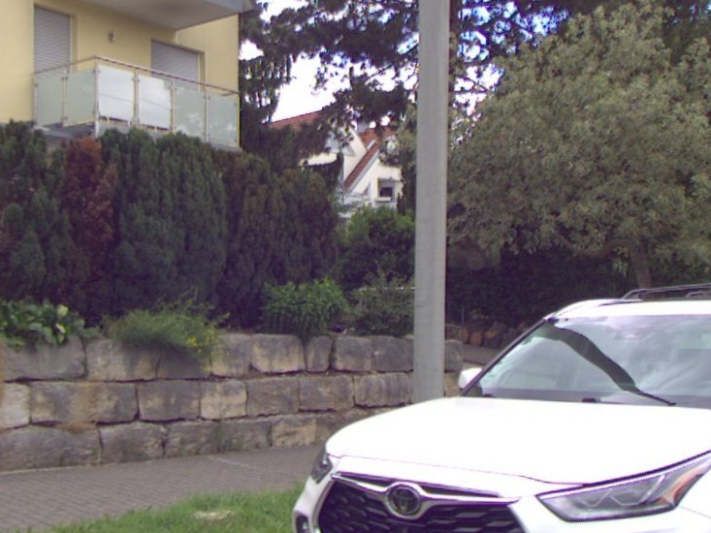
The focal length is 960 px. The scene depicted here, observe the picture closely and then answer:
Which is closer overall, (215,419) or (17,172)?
(17,172)

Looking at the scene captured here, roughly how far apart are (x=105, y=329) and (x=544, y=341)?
17.9 feet

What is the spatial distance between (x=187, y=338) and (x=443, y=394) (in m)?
4.95

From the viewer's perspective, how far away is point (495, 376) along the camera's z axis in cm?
530

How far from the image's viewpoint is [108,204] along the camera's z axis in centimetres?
957

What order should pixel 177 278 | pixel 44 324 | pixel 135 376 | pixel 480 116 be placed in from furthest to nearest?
pixel 480 116 > pixel 177 278 > pixel 135 376 > pixel 44 324

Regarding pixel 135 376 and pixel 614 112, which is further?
pixel 614 112

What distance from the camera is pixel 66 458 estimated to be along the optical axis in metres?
8.71

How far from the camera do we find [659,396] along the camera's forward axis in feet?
14.2

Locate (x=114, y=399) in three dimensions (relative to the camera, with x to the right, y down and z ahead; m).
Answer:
(-2.38, 1.26, 9.23)

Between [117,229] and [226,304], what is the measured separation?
176 cm

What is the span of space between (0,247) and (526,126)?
628 centimetres

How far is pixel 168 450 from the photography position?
9.53 meters

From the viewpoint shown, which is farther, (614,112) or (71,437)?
(614,112)

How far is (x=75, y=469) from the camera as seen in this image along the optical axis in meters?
8.49

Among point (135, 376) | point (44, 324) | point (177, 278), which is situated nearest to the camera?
point (44, 324)

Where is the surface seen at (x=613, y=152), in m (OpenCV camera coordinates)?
(2.64, -1.13, 10.50)

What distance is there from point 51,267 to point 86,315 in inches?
30.3

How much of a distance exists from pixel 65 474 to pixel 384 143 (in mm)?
5311

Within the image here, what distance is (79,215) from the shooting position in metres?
9.48

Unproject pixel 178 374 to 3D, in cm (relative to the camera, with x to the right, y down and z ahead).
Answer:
(-186, 108, 984)

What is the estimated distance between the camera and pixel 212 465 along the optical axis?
906cm

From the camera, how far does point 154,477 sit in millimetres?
8283
